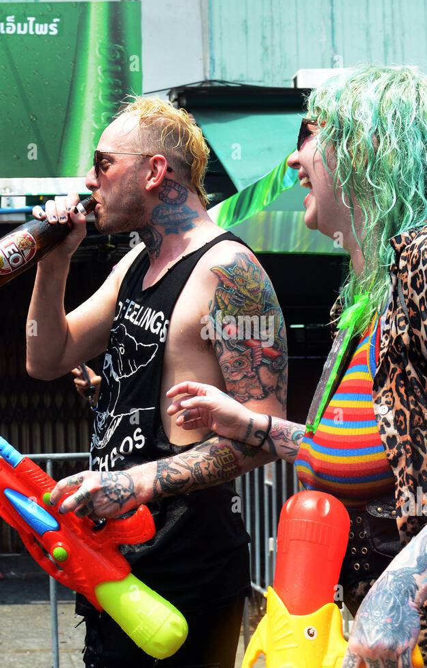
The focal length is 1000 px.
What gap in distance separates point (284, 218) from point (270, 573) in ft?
8.06

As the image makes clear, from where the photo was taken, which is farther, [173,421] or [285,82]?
[285,82]

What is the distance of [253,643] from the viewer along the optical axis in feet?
6.01

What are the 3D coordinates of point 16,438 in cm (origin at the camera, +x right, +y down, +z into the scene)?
(-212, 113, 1082)

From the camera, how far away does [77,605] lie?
2807 millimetres

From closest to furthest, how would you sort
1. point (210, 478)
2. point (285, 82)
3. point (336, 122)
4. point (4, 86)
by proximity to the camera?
point (336, 122), point (210, 478), point (4, 86), point (285, 82)

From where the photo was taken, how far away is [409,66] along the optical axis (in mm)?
2234

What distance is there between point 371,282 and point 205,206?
1075mm

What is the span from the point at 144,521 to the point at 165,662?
1.32ft

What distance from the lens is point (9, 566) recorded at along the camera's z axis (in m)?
10.2

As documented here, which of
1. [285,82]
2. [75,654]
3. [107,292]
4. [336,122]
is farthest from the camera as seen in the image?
[285,82]

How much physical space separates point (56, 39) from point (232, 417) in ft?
25.4

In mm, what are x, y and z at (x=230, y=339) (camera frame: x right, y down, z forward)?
(45, 16, 2711)

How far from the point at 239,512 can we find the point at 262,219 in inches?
157

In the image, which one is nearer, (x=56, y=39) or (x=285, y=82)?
(x=56, y=39)

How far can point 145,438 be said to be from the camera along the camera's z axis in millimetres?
2706

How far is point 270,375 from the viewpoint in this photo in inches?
108

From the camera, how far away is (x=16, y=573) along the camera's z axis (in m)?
9.87

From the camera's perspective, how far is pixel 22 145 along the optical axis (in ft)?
30.3

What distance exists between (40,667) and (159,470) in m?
4.60

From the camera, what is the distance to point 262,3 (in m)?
11.0

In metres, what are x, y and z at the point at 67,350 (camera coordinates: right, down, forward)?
(-0.46, 0.05, 3.15)

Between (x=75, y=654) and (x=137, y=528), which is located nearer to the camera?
(x=137, y=528)
